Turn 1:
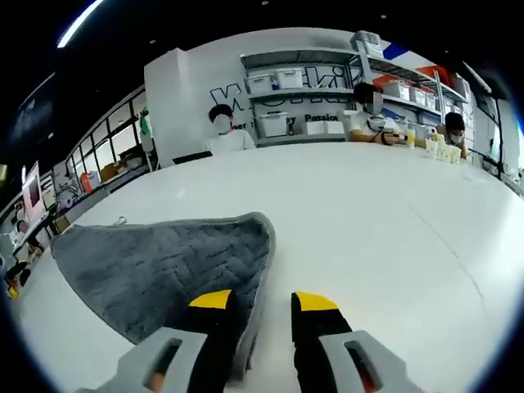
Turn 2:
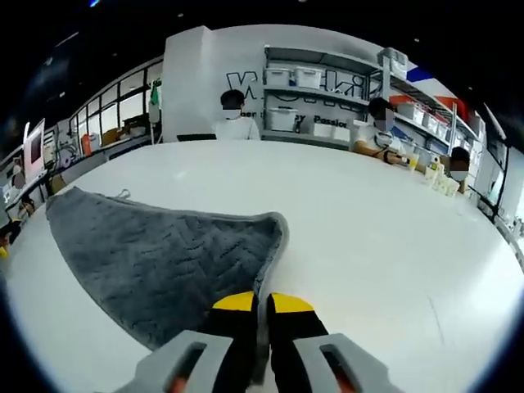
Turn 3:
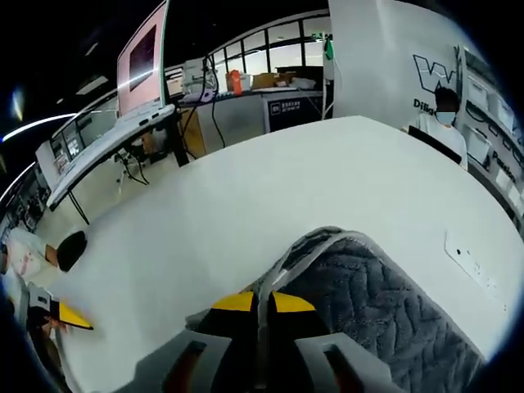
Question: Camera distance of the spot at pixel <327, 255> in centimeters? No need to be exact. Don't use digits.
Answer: thirteen centimetres

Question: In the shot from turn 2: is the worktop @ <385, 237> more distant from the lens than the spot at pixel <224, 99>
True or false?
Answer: false

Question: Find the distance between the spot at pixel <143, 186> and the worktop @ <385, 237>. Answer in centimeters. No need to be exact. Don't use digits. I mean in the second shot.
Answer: fifty centimetres

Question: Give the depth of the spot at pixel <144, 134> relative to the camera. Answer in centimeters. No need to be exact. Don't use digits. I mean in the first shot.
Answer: one hundred eighty-six centimetres

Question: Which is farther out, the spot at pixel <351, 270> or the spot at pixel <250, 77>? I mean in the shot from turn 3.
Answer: the spot at pixel <250, 77>

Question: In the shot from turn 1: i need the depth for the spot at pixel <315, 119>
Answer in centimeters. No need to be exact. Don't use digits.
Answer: two hundred five centimetres

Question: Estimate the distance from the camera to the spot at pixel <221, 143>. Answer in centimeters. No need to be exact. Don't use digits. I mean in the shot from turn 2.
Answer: seventy-three centimetres

